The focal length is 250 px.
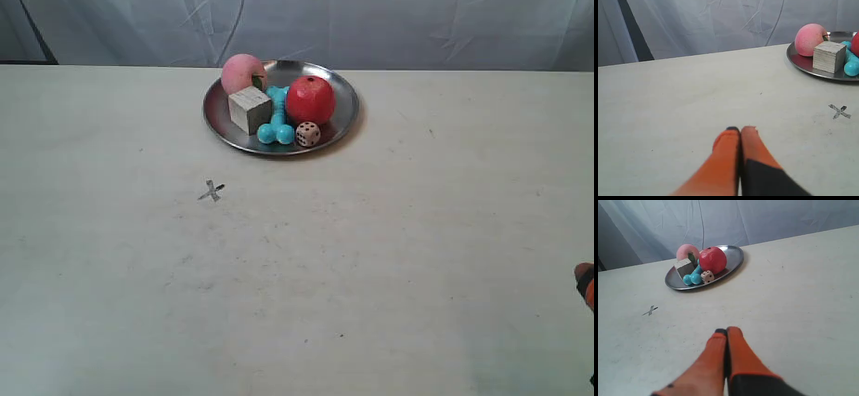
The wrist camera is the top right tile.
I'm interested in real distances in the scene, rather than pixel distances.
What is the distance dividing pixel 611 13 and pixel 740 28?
0.521m

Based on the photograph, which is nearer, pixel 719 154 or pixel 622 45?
pixel 719 154

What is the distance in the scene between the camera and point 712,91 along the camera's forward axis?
0.506 m

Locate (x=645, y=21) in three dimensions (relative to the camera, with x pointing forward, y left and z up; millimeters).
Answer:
(788, 265, 243)

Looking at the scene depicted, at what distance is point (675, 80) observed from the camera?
567mm

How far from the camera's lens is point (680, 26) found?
2.553ft

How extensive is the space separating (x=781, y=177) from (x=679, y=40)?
0.783 m

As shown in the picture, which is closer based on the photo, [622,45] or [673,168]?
[673,168]

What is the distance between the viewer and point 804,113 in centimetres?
40.8

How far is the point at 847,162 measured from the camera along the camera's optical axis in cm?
31.8

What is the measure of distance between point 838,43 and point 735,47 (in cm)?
37.4

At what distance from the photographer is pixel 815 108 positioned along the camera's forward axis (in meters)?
0.417

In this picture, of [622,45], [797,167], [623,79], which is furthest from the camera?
[622,45]

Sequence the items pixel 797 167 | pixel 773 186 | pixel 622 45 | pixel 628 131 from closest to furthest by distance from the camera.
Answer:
pixel 773 186
pixel 797 167
pixel 628 131
pixel 622 45

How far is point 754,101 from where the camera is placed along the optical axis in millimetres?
456

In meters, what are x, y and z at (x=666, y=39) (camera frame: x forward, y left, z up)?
(0.815, 0.204, 0.192)

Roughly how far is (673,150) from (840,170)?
0.231 m

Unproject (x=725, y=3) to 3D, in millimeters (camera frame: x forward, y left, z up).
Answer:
(731, 9, 286)

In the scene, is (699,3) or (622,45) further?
(622,45)

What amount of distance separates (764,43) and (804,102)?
411mm

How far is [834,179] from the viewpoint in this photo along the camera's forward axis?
30.2 centimetres

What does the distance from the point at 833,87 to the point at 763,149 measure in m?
0.412

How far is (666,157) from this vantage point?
0.371 m
